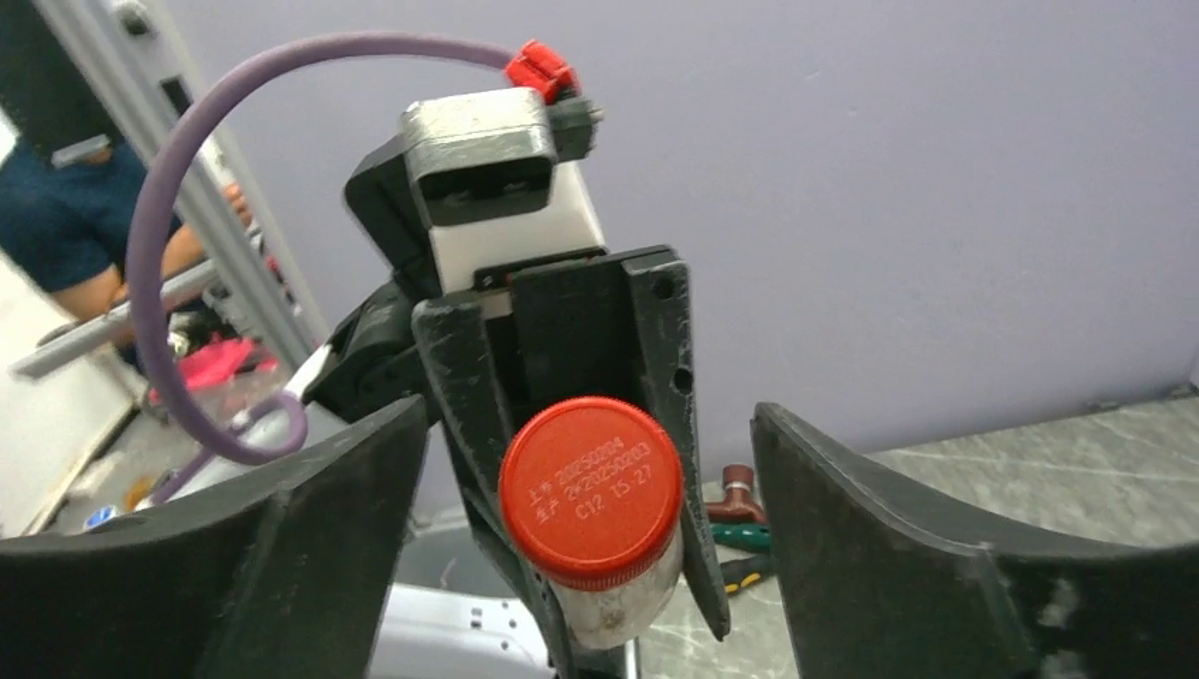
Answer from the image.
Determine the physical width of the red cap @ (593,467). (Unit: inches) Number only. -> 1.5
